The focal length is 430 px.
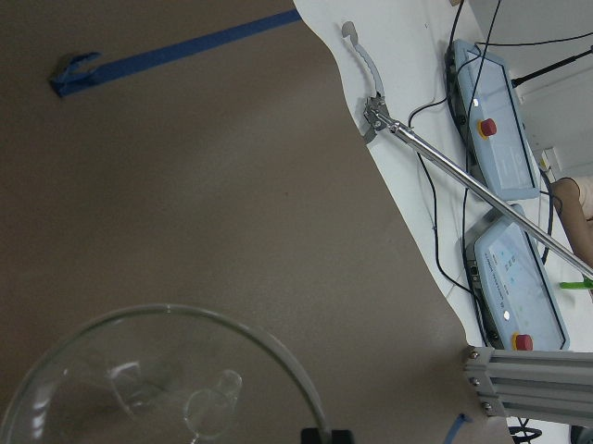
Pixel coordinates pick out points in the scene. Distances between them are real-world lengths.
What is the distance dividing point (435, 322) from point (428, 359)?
0.118ft

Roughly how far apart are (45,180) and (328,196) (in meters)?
0.203

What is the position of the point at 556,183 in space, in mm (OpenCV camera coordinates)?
(745, -118, 1235)

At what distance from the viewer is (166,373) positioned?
232mm

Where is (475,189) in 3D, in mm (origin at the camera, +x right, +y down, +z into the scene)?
(272, -54, 657)

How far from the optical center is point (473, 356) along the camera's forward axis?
42.4cm

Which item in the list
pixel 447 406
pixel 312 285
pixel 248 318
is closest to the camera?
pixel 248 318

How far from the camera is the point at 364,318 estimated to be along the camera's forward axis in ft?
1.159

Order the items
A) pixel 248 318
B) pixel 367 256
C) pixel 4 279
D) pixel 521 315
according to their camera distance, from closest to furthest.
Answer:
pixel 4 279, pixel 248 318, pixel 367 256, pixel 521 315

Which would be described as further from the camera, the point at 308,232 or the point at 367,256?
the point at 367,256

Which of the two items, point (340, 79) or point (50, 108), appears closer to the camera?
point (50, 108)

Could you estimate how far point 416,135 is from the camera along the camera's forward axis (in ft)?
1.947

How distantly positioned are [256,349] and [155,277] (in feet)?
0.259

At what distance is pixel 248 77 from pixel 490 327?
1.791ft

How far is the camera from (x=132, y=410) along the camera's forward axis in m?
0.218

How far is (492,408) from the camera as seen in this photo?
42.3cm

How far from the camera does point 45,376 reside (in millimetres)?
201

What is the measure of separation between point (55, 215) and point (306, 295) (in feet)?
0.566

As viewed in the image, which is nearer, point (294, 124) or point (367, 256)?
point (294, 124)

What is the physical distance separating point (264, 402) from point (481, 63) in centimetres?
69.4

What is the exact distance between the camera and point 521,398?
400 millimetres

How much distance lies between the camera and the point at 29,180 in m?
0.213

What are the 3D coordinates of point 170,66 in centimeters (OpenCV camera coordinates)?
(-8.2, -10.2, 27.8)
